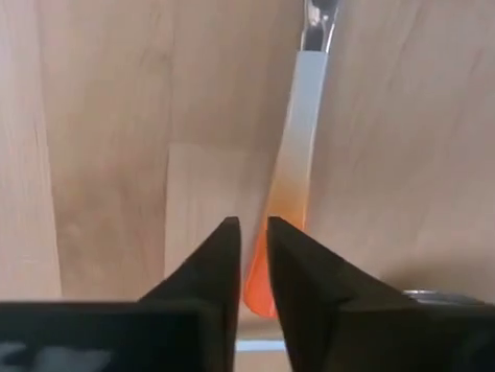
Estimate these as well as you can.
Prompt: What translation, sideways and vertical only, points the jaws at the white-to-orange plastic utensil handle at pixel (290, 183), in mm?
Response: Right: 15 millimetres; up: 15 millimetres

